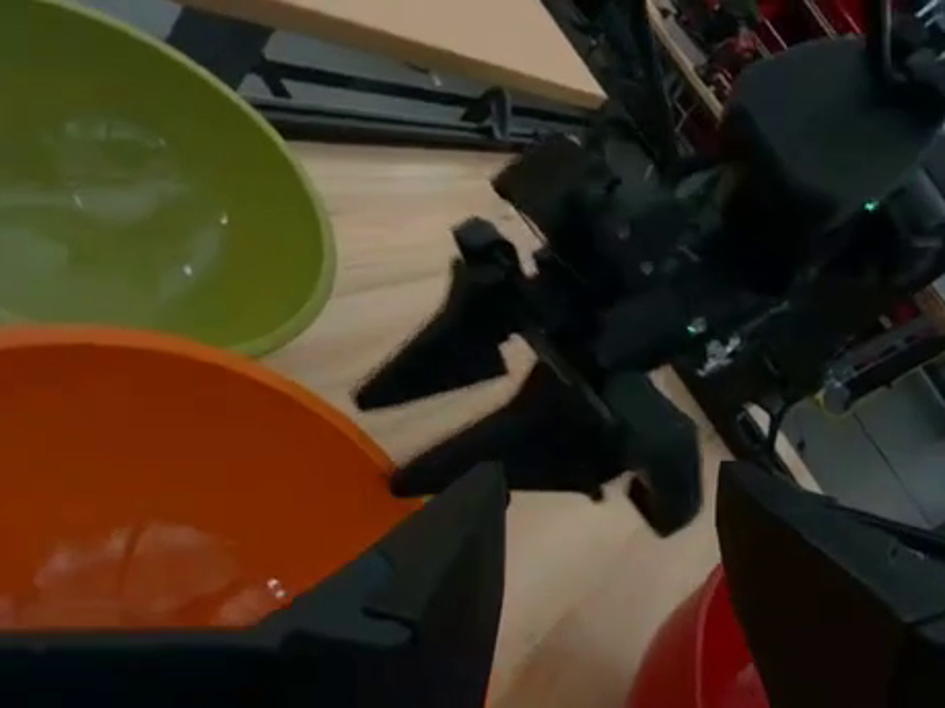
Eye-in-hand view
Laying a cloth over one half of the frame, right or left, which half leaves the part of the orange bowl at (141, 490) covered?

left

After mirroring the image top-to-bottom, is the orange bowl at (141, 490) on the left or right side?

left

